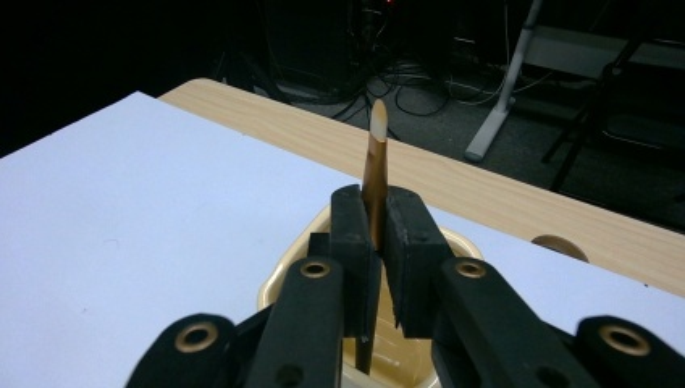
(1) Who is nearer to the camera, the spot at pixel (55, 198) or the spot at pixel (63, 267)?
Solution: The spot at pixel (63, 267) is nearer.
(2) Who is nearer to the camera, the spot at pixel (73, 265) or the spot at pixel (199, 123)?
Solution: The spot at pixel (73, 265) is nearer.
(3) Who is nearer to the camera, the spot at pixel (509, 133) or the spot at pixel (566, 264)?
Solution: The spot at pixel (566, 264) is nearer.
